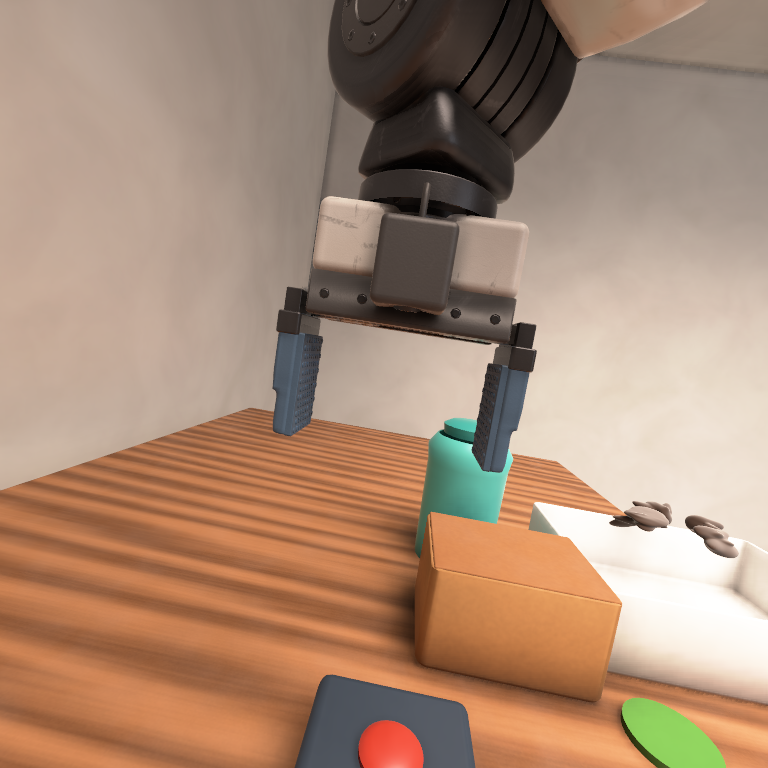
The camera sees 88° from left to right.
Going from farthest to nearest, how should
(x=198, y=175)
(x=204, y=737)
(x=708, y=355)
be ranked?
(x=708, y=355) > (x=198, y=175) > (x=204, y=737)

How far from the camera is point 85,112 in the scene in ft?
2.356

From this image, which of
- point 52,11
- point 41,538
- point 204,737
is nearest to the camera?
point 204,737

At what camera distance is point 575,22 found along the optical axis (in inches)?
6.59

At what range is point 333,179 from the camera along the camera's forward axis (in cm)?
218.0

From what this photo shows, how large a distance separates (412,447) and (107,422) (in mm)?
746

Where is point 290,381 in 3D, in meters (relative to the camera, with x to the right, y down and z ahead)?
(-0.046, -0.001, 0.195)

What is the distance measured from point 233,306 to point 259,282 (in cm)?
22.8

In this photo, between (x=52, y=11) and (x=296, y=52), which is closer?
(x=52, y=11)

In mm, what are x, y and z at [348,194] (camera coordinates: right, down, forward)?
(-194, -1037, 2180)

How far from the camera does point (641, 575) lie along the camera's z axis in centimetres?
56.8

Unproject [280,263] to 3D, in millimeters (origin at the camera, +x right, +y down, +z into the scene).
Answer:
(-460, -536, 1772)

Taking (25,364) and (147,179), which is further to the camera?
(147,179)

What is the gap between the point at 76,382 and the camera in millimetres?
796

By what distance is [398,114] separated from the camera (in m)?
0.174

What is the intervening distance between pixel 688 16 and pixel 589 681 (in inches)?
102.48

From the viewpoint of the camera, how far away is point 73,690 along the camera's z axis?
27.4cm

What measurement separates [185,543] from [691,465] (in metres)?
2.541

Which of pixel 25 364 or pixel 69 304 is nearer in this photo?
pixel 25 364

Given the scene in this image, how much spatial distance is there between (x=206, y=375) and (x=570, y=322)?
181.6 cm

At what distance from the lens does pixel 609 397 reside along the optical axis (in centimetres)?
215.5

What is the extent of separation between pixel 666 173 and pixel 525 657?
253.4 cm

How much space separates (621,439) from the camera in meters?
2.167
